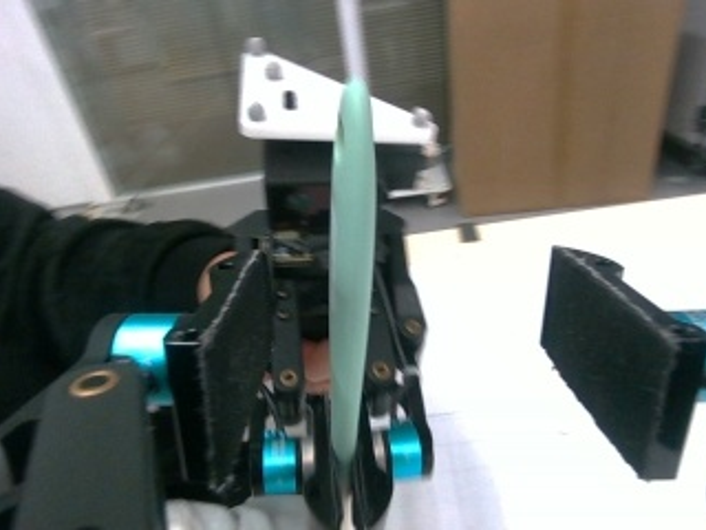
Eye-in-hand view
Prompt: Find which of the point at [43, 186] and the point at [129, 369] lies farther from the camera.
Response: the point at [43, 186]

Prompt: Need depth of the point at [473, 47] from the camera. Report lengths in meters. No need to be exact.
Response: ~1.7 m

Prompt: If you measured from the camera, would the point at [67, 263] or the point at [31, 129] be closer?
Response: the point at [67, 263]

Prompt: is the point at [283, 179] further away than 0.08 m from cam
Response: yes

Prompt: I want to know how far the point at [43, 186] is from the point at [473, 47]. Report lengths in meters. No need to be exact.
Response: ~2.2 m

